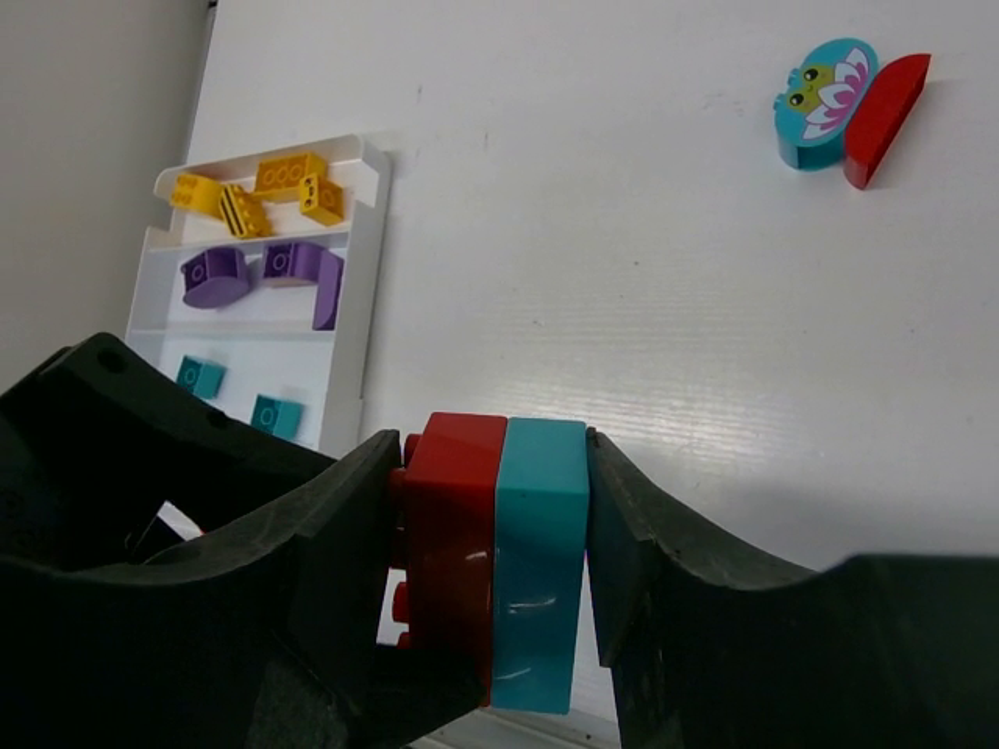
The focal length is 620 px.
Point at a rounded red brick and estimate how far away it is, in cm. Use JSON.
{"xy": [884, 117], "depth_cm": 31.2}
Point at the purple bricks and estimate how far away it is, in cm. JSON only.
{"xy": [272, 269], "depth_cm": 51.6}
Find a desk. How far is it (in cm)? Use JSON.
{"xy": [625, 281], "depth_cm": 39.6}
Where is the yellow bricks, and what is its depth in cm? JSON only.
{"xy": [266, 186], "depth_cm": 53.5}
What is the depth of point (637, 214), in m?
0.399
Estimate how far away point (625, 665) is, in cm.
8.8
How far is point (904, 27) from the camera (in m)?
0.344
